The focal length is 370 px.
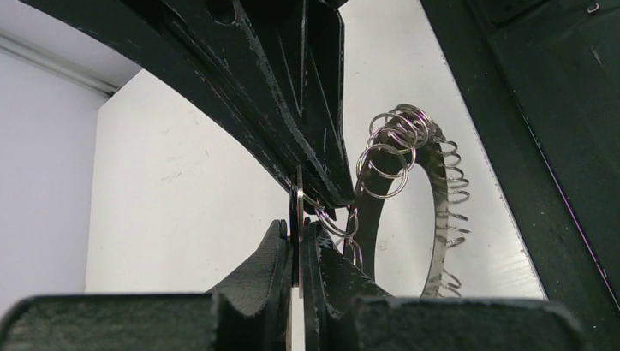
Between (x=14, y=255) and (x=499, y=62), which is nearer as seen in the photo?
(x=499, y=62)

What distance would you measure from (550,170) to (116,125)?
0.753m

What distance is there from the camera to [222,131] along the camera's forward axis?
547 millimetres

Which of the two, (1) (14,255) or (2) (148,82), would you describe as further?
(2) (148,82)

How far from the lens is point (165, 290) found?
20.94 inches

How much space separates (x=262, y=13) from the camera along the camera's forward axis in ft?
0.451

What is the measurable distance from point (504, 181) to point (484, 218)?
35mm

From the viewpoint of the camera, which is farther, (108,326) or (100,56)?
(100,56)

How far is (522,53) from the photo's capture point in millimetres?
327

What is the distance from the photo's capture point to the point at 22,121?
691 millimetres

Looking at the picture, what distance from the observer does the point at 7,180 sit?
63.3 centimetres

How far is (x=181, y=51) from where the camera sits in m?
0.117

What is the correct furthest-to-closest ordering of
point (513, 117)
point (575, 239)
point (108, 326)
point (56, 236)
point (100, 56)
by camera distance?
point (100, 56) > point (56, 236) > point (513, 117) > point (575, 239) > point (108, 326)

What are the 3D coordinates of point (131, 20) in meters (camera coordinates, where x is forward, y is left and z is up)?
(0.111, 0.053, 0.046)

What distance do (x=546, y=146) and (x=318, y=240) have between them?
266 millimetres

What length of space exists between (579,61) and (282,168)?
11.58 inches

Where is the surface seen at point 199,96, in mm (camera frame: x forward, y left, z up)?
(127, 38, 27)

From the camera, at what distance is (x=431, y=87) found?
0.369m

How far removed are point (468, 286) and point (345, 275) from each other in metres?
0.256

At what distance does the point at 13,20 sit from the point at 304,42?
831 millimetres

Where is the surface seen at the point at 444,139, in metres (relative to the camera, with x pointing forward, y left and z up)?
(0.343, -0.123, 0.032)

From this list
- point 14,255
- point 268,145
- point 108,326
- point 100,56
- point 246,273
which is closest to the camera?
point 108,326

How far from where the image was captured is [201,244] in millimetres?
512
